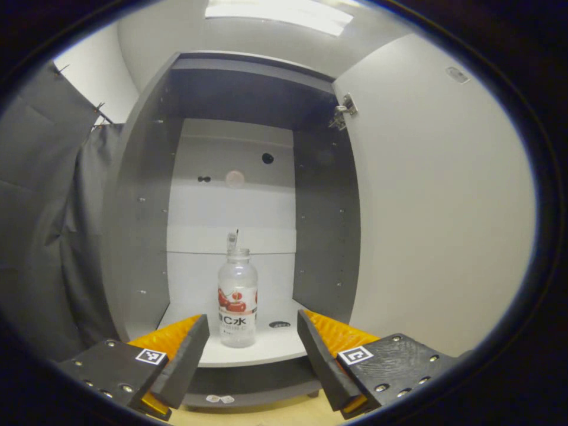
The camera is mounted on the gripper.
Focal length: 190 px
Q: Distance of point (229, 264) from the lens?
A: 259 millimeters
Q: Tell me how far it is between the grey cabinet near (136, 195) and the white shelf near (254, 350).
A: 341 millimeters
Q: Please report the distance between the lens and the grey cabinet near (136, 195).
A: 211 millimeters
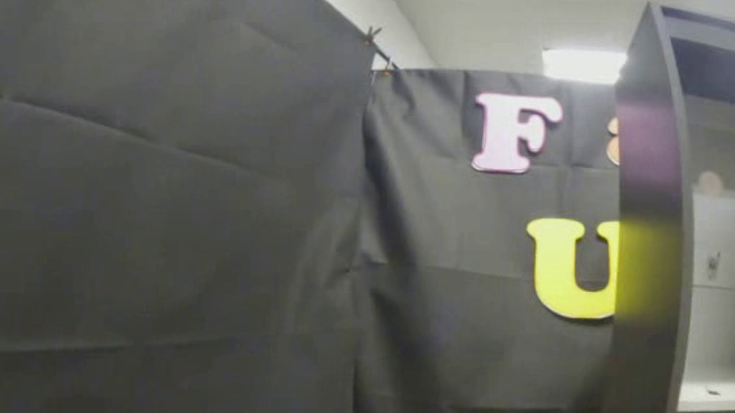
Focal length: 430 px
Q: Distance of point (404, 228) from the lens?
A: 1157 millimeters
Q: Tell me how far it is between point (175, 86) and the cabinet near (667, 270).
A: 873 millimeters
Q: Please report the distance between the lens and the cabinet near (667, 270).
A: 423 millimeters
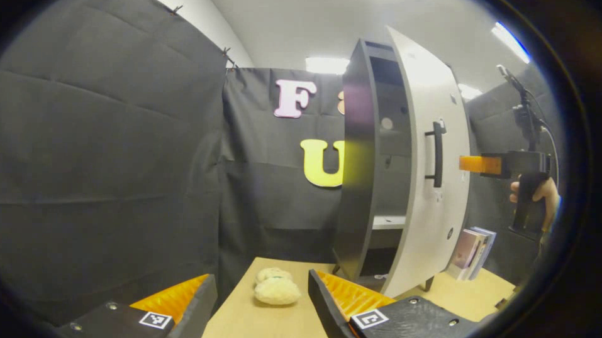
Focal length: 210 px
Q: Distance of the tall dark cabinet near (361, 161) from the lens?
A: 640 millimeters
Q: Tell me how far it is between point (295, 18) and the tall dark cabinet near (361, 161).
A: 2344 millimeters
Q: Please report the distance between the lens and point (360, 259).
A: 514 millimeters
